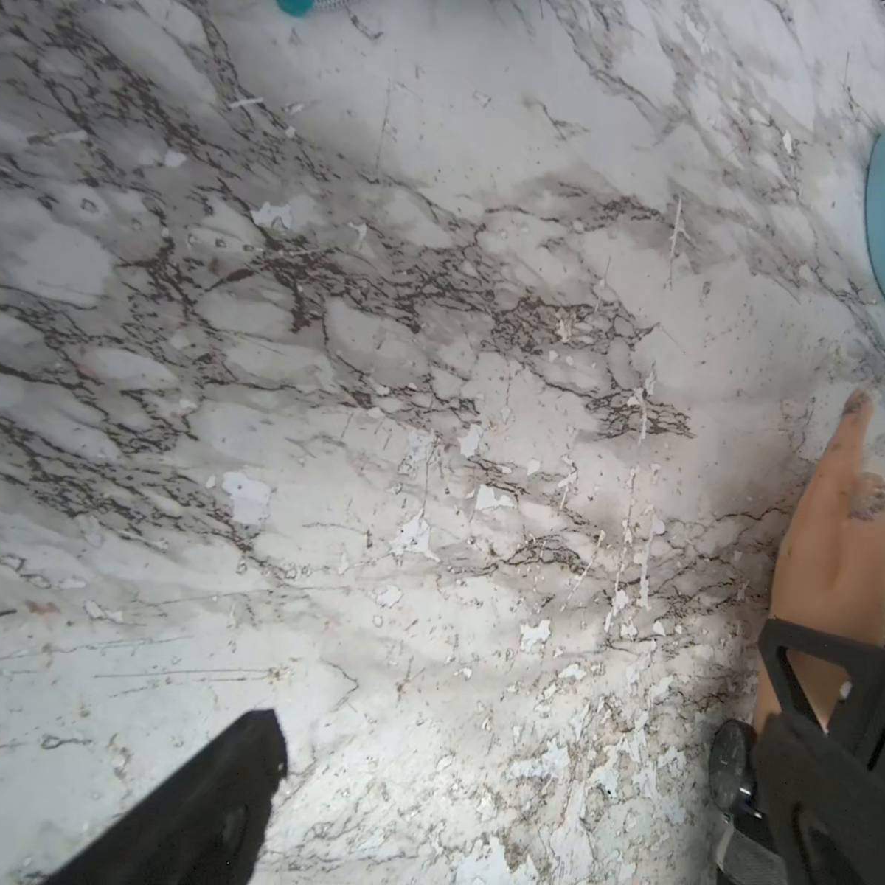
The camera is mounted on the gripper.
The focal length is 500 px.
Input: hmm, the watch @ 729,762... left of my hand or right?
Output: right
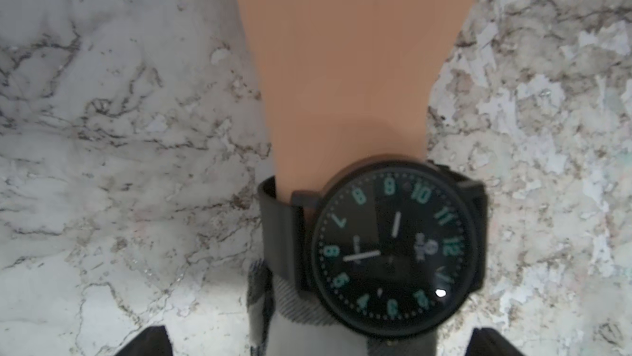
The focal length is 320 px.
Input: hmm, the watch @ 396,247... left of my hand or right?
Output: right
